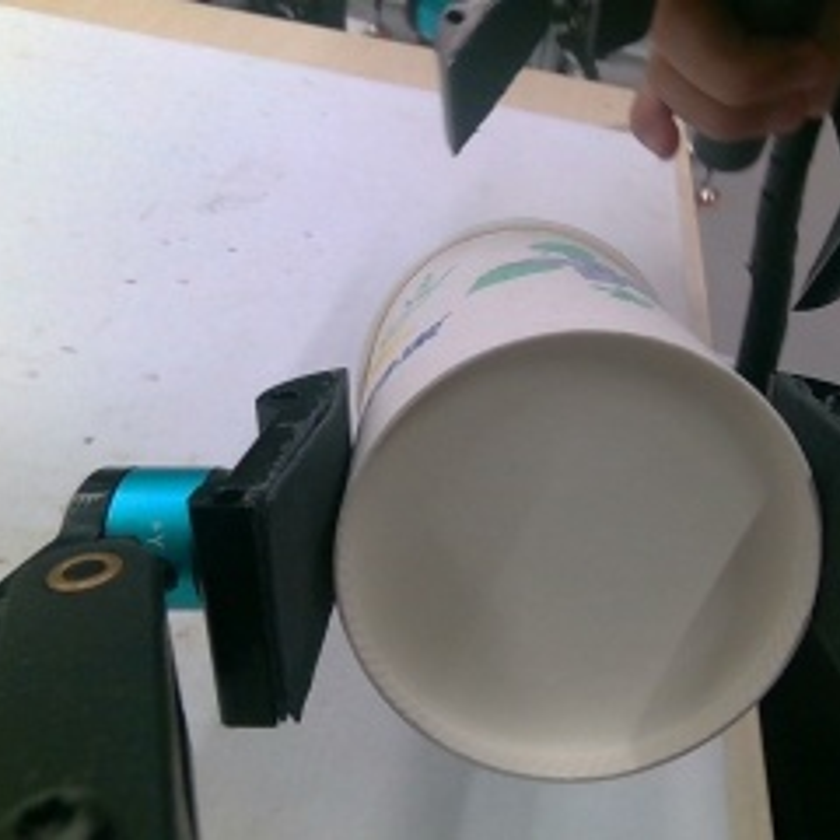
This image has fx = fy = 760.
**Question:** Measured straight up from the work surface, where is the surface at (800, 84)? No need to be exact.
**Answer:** 124 millimetres.

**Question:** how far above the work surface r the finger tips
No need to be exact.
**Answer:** 108 millimetres.

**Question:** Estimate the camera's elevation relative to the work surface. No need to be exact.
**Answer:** 192 millimetres.

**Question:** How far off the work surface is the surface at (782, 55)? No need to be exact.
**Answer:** 131 millimetres.

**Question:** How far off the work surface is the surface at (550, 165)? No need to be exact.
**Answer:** 0 millimetres.

